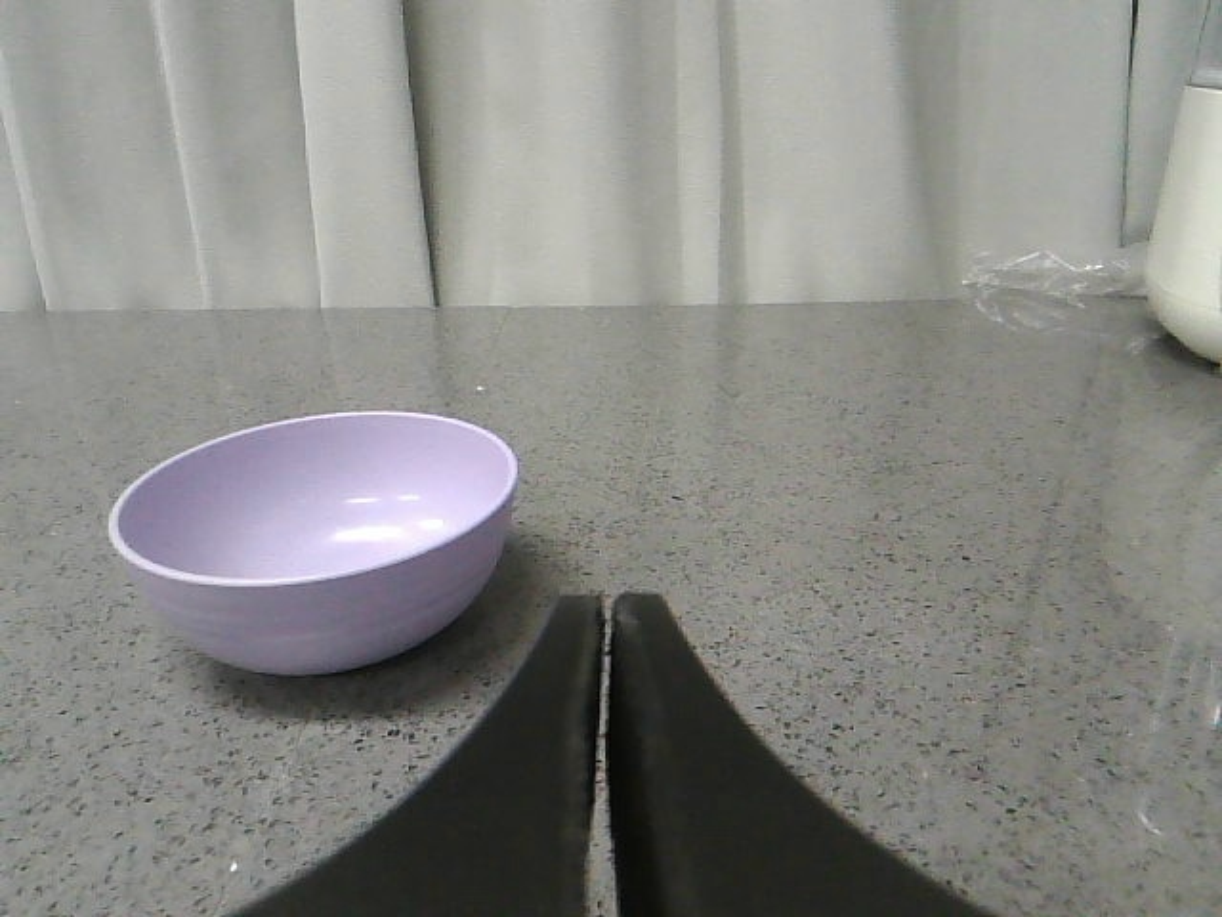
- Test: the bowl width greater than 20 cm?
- No.
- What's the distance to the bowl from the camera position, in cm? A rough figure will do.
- 37 cm.
